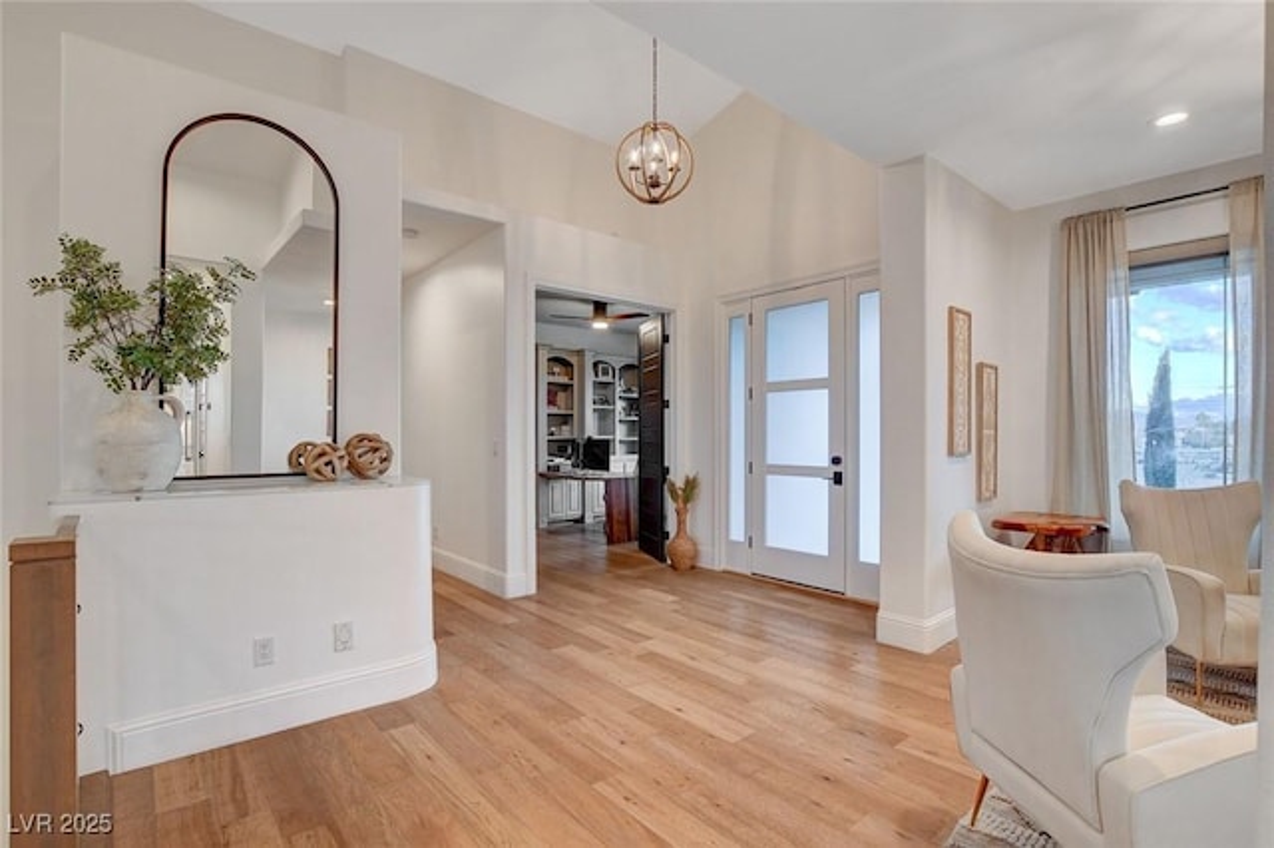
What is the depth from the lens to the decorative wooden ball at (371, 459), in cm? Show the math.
Edge pixels: (344, 455), (394, 455)
True size across the view ≈ 24.4 cm
Size in the image = 394 − 344 = 50 px
Focal length ≈ 610 px
Depth = focal length × true size / size in the image = 610 × 24.4 / 50 = 297.7 cm
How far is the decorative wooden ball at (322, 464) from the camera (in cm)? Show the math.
Edge pixels: (303, 461), (346, 461)
True size across the view ≈ 20.1 cm
Size in the image = 346 − 303 = 43 px
Depth = focal length × true size / size in the image = 610 × 20.1 / 43 = 285.1 cm
